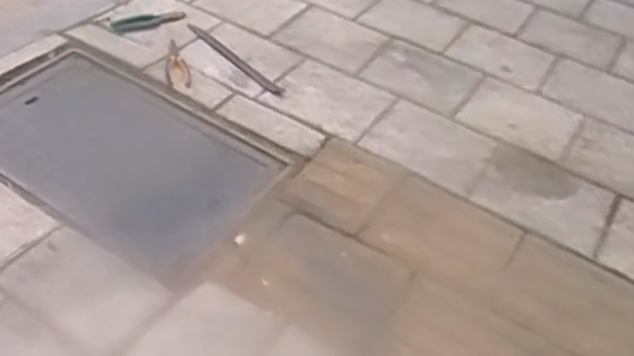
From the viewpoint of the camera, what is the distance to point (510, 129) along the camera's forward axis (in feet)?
5.683

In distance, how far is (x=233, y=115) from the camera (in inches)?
62.05

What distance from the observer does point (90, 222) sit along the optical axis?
127.0cm

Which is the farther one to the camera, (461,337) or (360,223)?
(360,223)

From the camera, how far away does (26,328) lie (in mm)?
1074

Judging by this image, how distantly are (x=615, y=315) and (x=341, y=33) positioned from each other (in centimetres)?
90.0

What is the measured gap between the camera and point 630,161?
171.6 cm

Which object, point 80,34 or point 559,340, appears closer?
point 559,340

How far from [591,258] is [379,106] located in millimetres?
520

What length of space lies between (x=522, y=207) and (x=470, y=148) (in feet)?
0.599

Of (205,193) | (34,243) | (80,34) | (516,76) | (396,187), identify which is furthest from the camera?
(516,76)

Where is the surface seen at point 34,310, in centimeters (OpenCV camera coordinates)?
(-43.0, 20.4, 110.4)

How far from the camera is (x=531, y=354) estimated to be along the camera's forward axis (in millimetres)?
1270

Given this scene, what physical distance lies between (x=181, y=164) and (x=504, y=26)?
1093 mm

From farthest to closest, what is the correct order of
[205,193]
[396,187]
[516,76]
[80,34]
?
[516,76] → [80,34] → [396,187] → [205,193]

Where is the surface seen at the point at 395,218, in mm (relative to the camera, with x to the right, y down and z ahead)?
(140, 73, 1420)

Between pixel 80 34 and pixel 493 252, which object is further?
pixel 80 34

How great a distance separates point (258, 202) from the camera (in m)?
1.351

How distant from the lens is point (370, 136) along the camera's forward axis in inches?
63.59

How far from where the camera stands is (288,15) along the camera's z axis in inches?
76.05

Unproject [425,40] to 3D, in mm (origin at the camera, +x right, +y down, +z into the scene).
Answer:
(267, -349, 1925)

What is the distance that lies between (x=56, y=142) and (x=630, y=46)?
1.523 metres

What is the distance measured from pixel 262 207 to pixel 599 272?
2.031 feet
